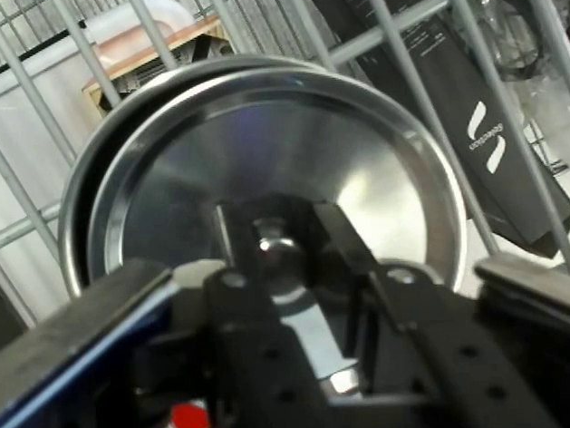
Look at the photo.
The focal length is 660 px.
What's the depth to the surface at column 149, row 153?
6.8 in.
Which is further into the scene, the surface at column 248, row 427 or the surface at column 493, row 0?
The surface at column 493, row 0.
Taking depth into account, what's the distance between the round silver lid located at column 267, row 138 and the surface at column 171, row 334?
2.9 in.
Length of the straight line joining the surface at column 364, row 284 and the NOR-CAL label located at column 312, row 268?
Not in frame.
